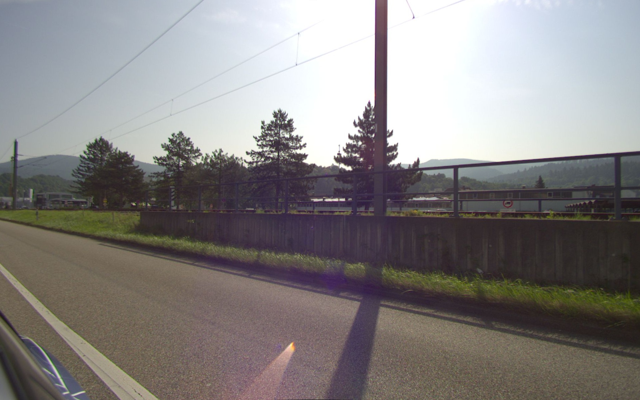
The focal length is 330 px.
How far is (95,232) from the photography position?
53.6 feet

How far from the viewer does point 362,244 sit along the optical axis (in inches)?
301

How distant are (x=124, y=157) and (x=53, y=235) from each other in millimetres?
55615

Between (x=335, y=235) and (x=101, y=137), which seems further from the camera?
(x=101, y=137)

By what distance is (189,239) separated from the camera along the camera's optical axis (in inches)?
488

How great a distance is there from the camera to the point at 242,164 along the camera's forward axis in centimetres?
4389

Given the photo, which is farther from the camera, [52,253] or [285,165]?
[285,165]

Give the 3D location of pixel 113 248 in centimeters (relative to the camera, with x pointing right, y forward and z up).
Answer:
(-740, 1220, -176)

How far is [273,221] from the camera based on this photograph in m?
9.55

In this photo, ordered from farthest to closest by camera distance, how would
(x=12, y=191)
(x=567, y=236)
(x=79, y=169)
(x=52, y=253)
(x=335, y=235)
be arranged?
(x=79, y=169) > (x=12, y=191) > (x=52, y=253) > (x=335, y=235) > (x=567, y=236)

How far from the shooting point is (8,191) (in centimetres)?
4498

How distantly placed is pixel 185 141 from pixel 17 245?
40630 mm

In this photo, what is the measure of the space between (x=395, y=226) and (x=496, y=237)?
1.94 m

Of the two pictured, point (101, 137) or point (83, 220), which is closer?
point (83, 220)

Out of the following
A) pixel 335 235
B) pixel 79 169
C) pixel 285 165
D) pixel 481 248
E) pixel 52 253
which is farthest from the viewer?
pixel 79 169

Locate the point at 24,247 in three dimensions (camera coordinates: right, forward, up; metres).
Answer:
(-11.09, 12.69, -1.79)

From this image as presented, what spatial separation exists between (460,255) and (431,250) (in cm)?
55

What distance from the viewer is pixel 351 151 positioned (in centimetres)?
2926

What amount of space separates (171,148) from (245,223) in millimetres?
43775

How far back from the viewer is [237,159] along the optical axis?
44.3 meters

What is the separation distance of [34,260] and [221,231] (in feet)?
17.0

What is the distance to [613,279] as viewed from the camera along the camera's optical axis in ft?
15.8

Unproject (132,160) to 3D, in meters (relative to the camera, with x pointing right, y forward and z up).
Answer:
(-36.85, 67.00, 7.58)
